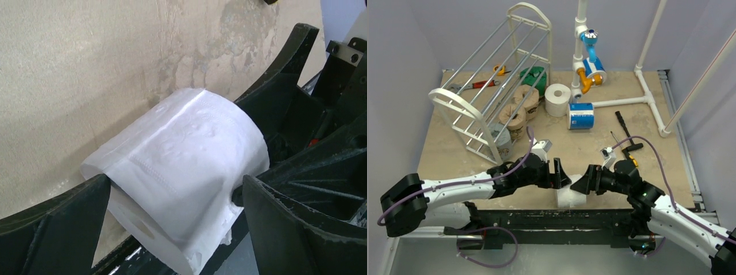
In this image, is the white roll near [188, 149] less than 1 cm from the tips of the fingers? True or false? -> false
